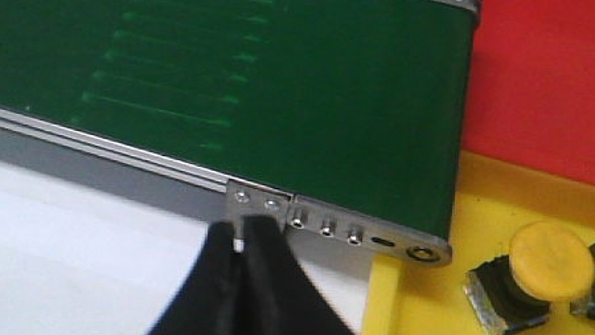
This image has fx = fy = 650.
**If horizontal pixel positions are counted from the image's left edge, is the yellow button seen at column 550, row 260's value smaller or larger than the gripper's?**
Larger

**Which side of the photo is the yellow button seen at column 550, row 260 not on, right or left?**
Left

